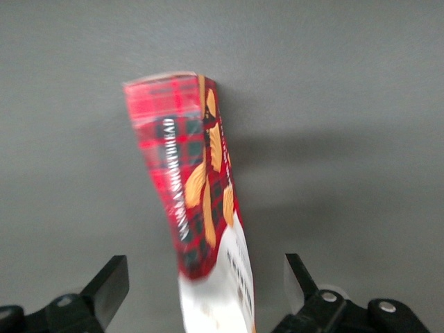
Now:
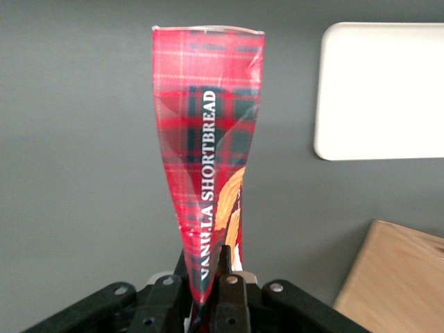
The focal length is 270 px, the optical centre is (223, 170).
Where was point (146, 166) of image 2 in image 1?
[165, 256]
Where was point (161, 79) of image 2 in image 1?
moved
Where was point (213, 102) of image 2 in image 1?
moved
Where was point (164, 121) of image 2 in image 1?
moved
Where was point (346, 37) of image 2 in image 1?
out of view
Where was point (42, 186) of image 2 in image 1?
out of view
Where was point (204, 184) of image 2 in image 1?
moved
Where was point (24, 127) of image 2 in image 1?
out of view
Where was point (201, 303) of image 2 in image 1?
moved
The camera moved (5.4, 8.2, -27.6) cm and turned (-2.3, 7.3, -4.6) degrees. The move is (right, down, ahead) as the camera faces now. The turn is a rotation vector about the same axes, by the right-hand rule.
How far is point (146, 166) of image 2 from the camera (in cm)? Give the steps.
In image 1: (165, 256)
Lens distortion: small
Without the rotation = (165, 256) rotated by (2.3, -7.3, 4.6) degrees = (122, 241)
Parallax in y = 241 - 166 = 75 px
Pixels from centre = 241 - 170 = 71 px
Depth = (focal length * move down - pixels from centre * move ahead) / parallax = (270 * 8.2 - 71 * (-27.6)) / 75 = (2214 - (-1959.6)) / 75 = 4173.6 / 75 = 55.6 cm
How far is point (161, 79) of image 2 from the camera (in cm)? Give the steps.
In image 1: it moved, so can't triangulate
Depth by eye ~ 9.6 cm
